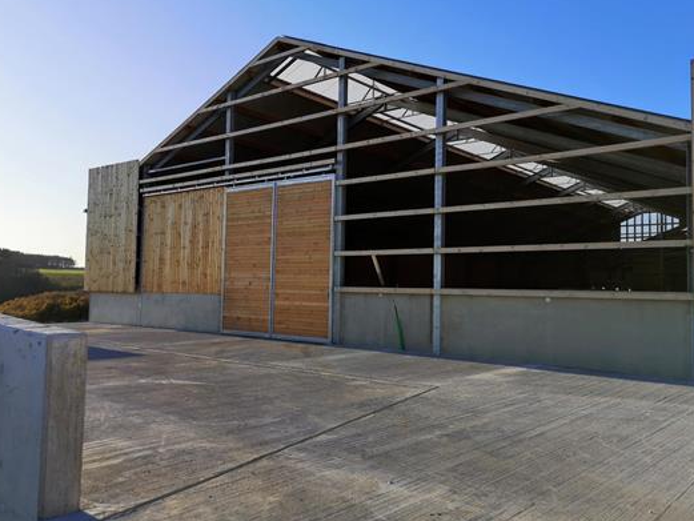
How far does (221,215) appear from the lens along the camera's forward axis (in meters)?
15.7

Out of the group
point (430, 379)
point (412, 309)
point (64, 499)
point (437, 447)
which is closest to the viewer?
point (64, 499)

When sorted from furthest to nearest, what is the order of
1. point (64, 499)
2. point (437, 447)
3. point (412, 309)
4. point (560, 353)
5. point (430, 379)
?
1. point (412, 309)
2. point (560, 353)
3. point (430, 379)
4. point (437, 447)
5. point (64, 499)

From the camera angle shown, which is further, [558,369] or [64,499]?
[558,369]

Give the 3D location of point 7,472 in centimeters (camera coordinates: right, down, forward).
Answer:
(-198, 123, 326)

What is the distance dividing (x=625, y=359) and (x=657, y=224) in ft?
65.6

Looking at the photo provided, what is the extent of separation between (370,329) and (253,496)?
29.5 feet

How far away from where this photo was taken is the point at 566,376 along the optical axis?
861 cm

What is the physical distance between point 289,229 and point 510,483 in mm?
10724

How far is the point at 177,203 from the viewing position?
667 inches

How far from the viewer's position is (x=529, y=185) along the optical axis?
59.2 ft

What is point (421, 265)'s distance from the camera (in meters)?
21.3

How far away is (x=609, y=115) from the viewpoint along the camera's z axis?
30.8 feet

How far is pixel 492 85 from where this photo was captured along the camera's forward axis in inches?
417

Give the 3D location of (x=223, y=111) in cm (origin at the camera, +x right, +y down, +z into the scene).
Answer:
(-360, -433, 1631)

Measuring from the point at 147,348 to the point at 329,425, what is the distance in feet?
25.0

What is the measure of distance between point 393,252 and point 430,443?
7.26 m

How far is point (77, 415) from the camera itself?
306 centimetres

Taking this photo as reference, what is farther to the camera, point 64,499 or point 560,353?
point 560,353

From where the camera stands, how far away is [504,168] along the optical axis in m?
16.5

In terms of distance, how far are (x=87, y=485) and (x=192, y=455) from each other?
859 millimetres

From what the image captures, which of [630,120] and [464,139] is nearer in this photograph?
[630,120]

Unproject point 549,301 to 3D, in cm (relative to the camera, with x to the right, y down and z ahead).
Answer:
(355, 72, 995)
